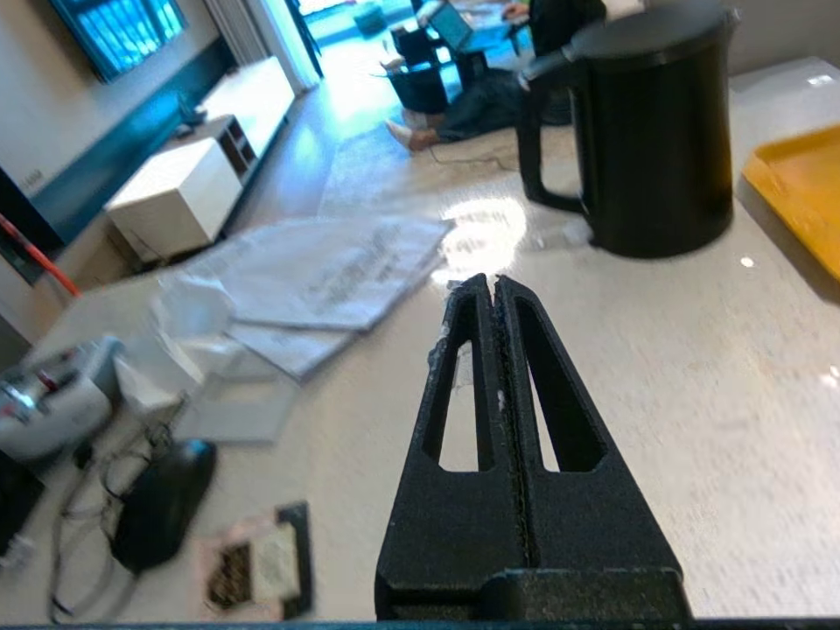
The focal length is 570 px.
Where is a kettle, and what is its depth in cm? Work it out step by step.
Position in the image: (648, 132)
Endpoints: (516, 125), (729, 130)
Size in the image = √((729 − 516)² + (130 − 125)²) = 213 px
True size ≈ 17.4 cm
Depth = focal length × true size ÷ size in the image = 570 × 17.4 ÷ 213 = 46.6 cm
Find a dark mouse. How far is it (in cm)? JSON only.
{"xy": [164, 500], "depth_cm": 45.7}
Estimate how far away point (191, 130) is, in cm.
323.0
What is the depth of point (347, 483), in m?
0.454
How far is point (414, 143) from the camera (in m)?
3.033
